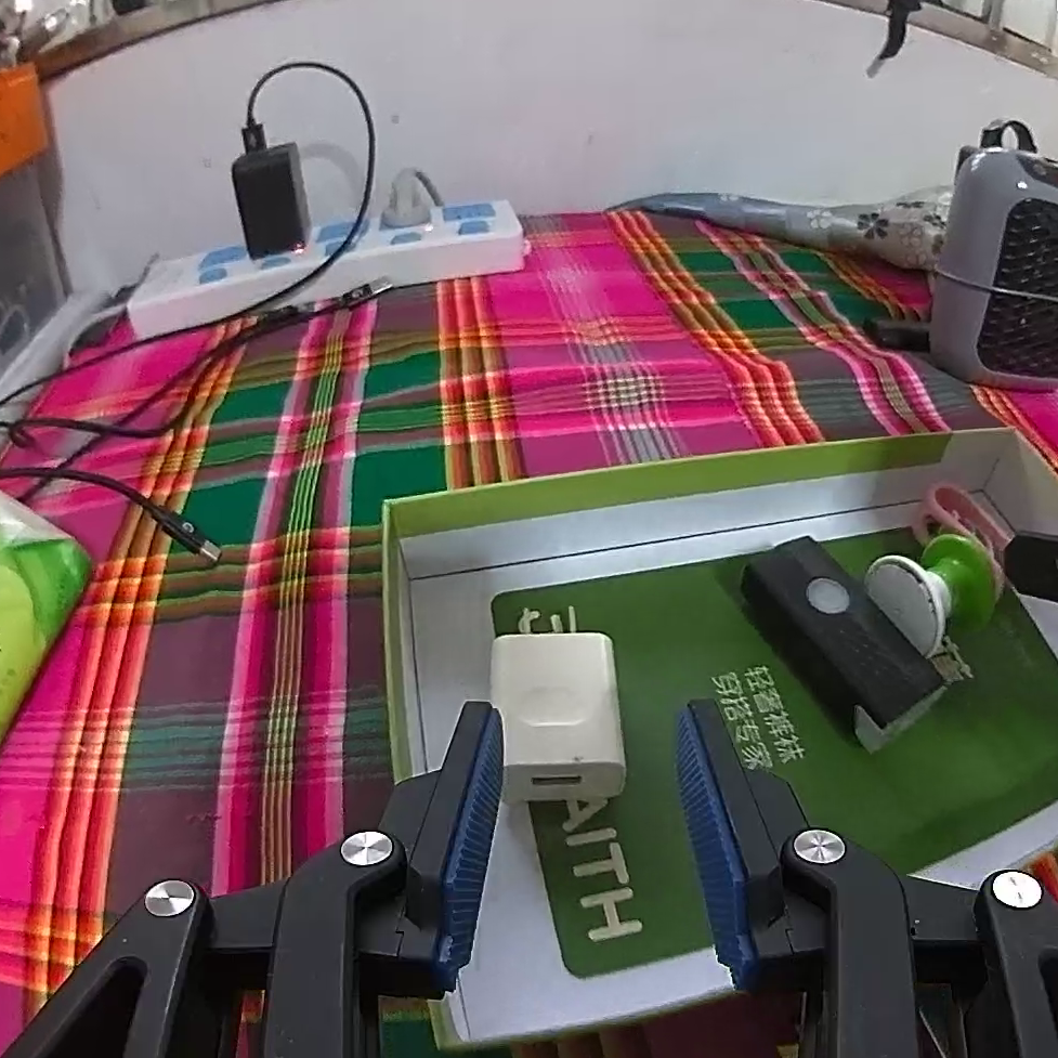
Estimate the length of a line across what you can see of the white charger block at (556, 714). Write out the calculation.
Physical span ≈ 4.4 cm
Edges: (547, 631), (566, 802)
Span in the image = √((566 - 547)² + (802 - 631)²) = 172 px
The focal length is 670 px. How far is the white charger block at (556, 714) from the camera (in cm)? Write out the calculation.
Depth = focal length × physical span / span in the image = 670 × 4.4 / 172 = 17.1 cm
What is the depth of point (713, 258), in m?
0.406
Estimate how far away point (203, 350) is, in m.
0.322
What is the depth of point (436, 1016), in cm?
9.7
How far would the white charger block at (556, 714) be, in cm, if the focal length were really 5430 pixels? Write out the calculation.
Depth = focal length × physical span / span in the image = 5430 × 4.4 / 172 = 138.9 cm
